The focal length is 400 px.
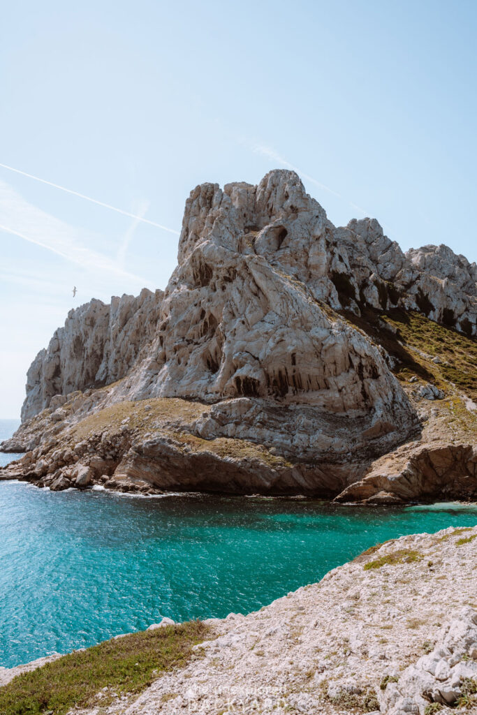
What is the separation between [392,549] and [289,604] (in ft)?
27.6

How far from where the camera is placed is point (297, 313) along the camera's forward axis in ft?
240

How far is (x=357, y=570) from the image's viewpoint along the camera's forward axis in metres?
22.8

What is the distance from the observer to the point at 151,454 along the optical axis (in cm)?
6378

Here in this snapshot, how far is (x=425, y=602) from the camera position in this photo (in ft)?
51.9

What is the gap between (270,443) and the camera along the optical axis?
6253 cm

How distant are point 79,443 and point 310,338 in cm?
4515

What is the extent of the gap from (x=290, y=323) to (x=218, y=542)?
42481 millimetres

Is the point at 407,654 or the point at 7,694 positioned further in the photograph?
the point at 7,694

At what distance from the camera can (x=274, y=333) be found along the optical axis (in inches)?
2830

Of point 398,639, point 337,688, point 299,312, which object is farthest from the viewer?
point 299,312

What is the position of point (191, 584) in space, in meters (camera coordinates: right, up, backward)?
(-3.60, -17.17, -30.12)

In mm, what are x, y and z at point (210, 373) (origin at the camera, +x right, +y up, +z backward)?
(-5436, -3058, -77375)

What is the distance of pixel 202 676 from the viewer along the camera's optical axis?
13.2m

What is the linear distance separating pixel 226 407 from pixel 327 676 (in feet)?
186

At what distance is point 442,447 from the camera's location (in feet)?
176

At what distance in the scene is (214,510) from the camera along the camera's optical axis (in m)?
51.1

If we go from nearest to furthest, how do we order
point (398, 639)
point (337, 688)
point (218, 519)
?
point (337, 688) < point (398, 639) < point (218, 519)

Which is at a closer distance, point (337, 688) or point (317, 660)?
point (337, 688)

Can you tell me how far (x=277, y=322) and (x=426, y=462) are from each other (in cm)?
3360

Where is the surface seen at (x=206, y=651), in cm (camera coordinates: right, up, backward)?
(-125, -1144, -1545)

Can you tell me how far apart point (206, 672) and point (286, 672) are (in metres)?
2.95

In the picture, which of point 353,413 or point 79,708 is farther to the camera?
point 353,413
